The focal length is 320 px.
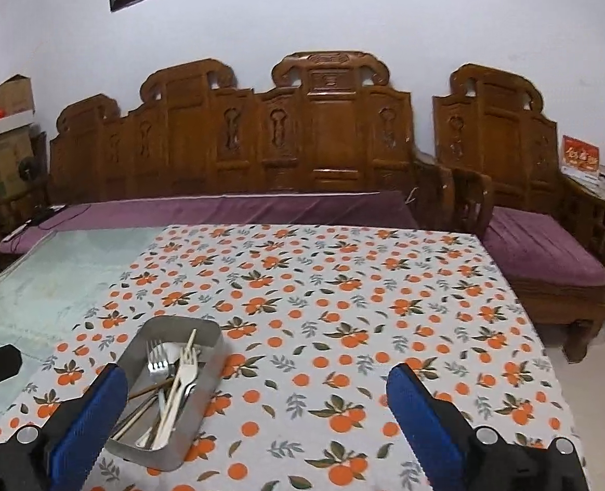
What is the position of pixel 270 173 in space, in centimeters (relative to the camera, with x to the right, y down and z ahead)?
(-14.1, -32.8, 142.4)

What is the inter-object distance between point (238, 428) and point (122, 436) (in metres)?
0.147

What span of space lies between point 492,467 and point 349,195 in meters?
1.341

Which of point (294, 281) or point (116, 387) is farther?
point (294, 281)

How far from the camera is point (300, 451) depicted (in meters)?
0.296

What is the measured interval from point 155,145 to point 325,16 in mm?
1055

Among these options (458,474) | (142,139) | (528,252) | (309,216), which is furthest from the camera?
(142,139)

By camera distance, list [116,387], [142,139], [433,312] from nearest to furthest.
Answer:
1. [116,387]
2. [433,312]
3. [142,139]

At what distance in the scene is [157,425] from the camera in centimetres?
30.4

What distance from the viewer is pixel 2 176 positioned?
1.260 m

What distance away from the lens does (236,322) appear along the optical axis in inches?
19.44

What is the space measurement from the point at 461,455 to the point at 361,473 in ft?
0.898

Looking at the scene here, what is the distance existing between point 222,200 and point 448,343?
3.750ft

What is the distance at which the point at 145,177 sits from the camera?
59.52 inches

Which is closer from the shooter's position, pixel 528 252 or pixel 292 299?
pixel 292 299

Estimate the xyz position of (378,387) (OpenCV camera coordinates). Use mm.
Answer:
(102, 177, 374)

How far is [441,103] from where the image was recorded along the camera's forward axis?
4.090ft

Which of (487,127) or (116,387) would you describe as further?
(487,127)

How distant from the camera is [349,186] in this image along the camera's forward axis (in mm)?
1387

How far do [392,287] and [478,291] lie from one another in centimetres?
18.2

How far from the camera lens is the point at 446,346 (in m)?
0.432

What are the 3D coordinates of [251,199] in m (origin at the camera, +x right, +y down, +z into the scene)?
(-0.212, -0.198, 1.343)

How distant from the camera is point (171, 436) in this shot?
10.13 inches
